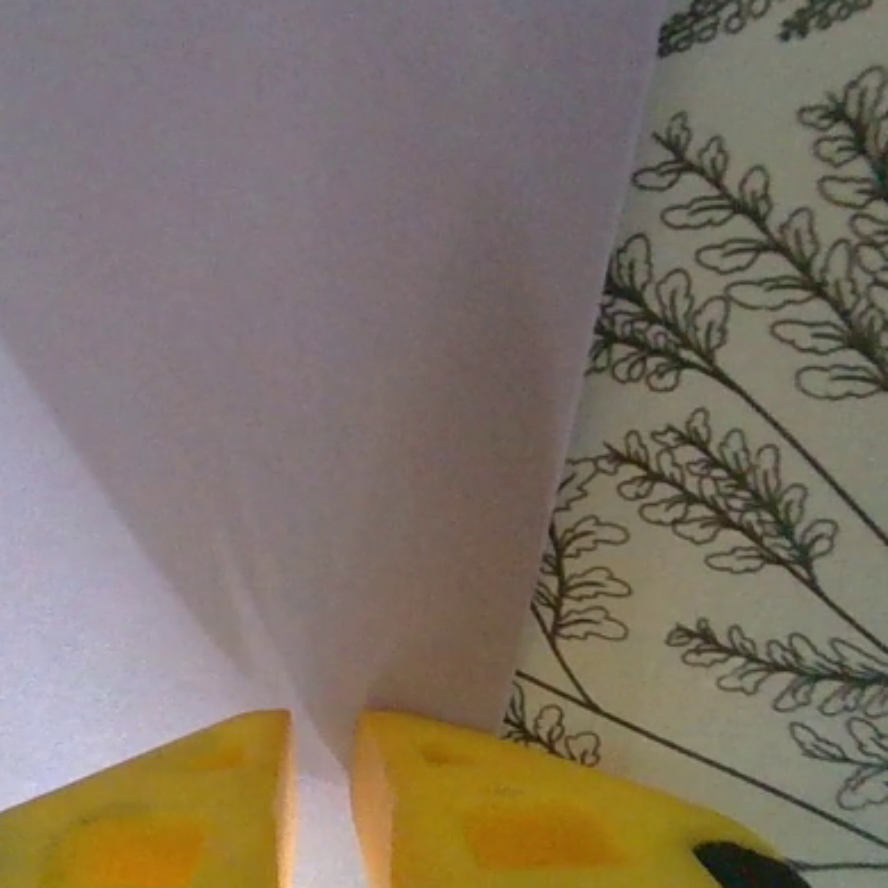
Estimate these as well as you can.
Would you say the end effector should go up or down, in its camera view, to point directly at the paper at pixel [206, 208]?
Move the hand up.

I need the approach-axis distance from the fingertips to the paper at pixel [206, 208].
Something like 1.0 centimetres.

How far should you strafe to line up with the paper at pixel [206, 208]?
From here, 1.2 centimetres left.

